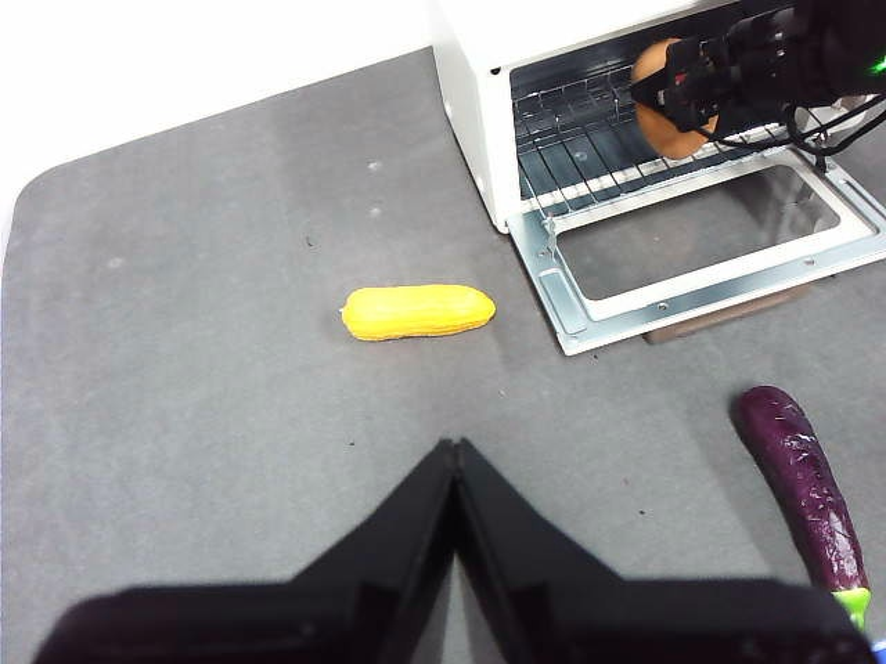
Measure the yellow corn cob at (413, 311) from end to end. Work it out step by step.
Physical span ≈ 13.5 cm
Edge pixels: (342, 315), (494, 308)
Span in the image = √((494 − 342)² + (315 − 308)²) = 152 px
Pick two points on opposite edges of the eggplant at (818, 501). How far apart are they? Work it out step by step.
Physical span ≈ 4.1 cm
Edge pixels: (785, 518), (839, 492)
Span in the image = √((839 − 785)² + (518 − 492)²) = 60 px
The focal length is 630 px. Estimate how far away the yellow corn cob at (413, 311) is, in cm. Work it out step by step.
Depth = focal length × physical span ÷ span in the image = 630 × 13.5 ÷ 152 = 56.0 cm
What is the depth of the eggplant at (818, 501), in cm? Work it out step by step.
Depth = focal length × physical span ÷ span in the image = 630 × 4.1 ÷ 60 = 43.0 cm
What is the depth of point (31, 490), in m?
0.55
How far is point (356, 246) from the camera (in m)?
0.65
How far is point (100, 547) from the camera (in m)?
0.51
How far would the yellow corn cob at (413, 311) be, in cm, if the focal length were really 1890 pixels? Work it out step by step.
Depth = focal length × physical span ÷ span in the image = 1890 × 13.5 ÷ 152 = 167.9 cm
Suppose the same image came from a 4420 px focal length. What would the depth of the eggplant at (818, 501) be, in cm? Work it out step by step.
Depth = focal length × physical span ÷ span in the image = 4420 × 4.1 ÷ 60 = 302.0 cm
